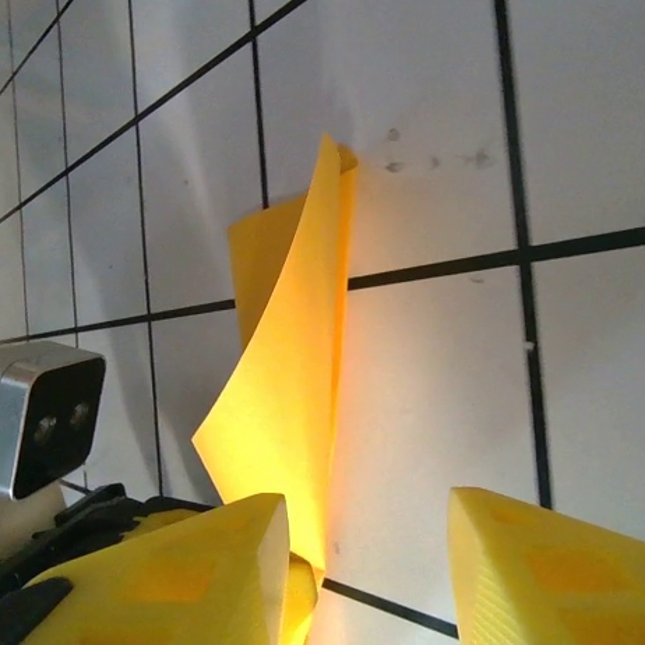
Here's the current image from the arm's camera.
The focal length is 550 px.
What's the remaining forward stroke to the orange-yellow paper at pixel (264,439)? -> Around 2.4 in to go.
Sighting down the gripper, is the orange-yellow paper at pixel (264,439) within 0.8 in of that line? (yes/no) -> No.
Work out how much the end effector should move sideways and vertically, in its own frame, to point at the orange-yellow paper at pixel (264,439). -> It's 1.1 in to the left and 1.3 in down in the gripper's frame.
